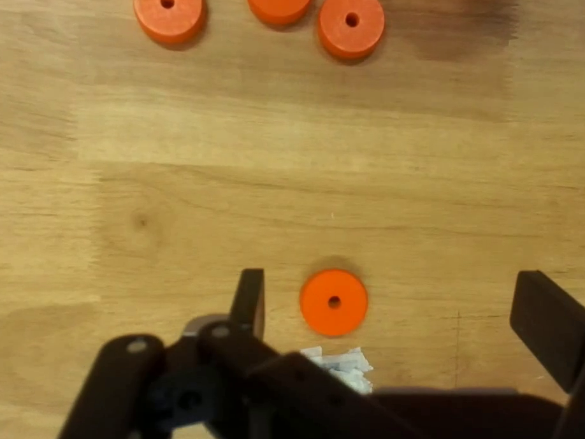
| grip width for the orange disk near (334, 292) | 4 cm |
| the orange disk near (334, 292) distance from viewpoint | 25 cm |
